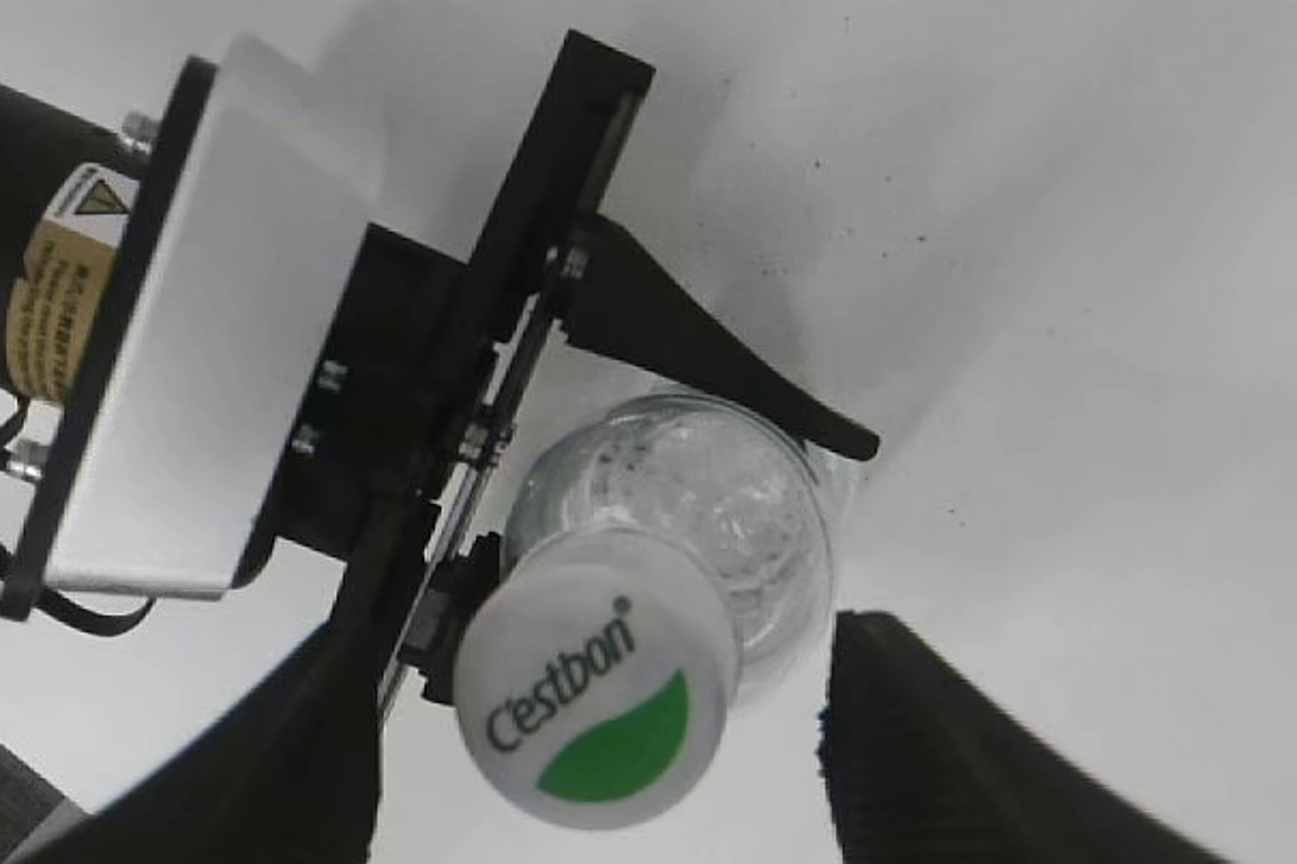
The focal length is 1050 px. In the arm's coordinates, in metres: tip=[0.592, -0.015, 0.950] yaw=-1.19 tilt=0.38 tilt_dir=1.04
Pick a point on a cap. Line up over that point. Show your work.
Cap: at (597, 699)
Spot straight below the gripper: (606, 695)
Offset right in the image ≈ 0.002 m
Offset up in the image ≈ 0.006 m
Image right, in the arm's axes = (cos(yaw), sin(yaw)) = (cos(-1.19), sin(-1.19)) = (0.372, -0.928)
Image up, in the arm's axes = (-sin(yaw), cos(yaw)) = (0.928, 0.372)
Move = offset right · image right + offset up · image up = 0.002 · (0.372, -0.928) + 0.006 · (0.928, 0.372) = (0.006, 0.000) m
Goal = tip + move = (0.592, -0.015) + (0.006, 0.000) = (0.598, -0.015) m
Distance to move = √(0.006² + 0.000²) = 0.006 m
Lined up before the move (within 0.02 m)? 0.006 < 0.02, so yes
